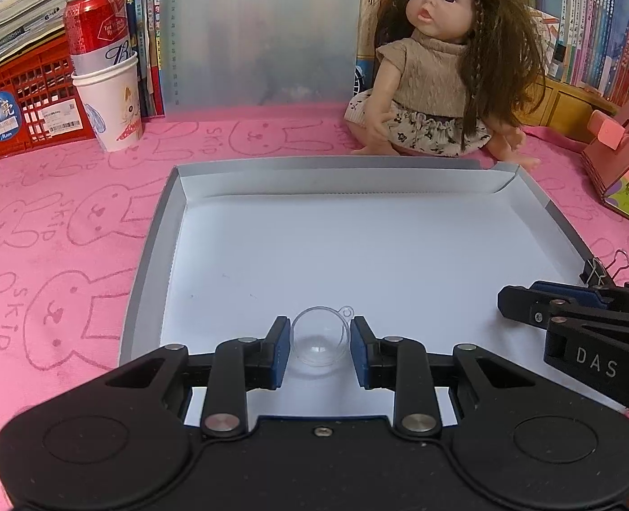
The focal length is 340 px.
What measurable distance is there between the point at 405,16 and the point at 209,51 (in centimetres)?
21.8

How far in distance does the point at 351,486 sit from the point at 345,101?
393 mm

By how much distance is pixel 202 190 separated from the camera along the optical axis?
0.245m

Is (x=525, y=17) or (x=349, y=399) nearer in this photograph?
(x=349, y=399)

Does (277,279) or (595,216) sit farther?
(595,216)

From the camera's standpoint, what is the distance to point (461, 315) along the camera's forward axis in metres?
0.193

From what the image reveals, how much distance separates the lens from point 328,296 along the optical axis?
0.652ft

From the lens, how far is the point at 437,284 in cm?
20.8

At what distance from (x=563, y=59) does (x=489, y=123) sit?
0.794ft

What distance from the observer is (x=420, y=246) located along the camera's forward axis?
0.755 ft

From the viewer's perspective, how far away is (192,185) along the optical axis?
24.1 cm

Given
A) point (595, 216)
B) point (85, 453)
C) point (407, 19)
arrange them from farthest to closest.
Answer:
1. point (595, 216)
2. point (407, 19)
3. point (85, 453)

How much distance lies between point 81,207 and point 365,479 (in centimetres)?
30.8

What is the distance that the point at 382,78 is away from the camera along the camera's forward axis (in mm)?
290

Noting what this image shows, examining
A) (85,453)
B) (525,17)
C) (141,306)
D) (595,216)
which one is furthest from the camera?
(595,216)

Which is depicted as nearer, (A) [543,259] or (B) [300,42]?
(A) [543,259]

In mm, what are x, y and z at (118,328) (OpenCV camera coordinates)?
(-118, 45, 175)

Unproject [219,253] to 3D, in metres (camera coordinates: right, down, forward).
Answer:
(-0.062, -0.001, 0.215)

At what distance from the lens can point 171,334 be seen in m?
0.174

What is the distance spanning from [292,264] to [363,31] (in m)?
0.289

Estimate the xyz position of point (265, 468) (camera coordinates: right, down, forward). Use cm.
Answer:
(-0.9, 3.7, 4.9)

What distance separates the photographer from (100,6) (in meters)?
0.193

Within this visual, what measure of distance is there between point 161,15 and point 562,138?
574 millimetres
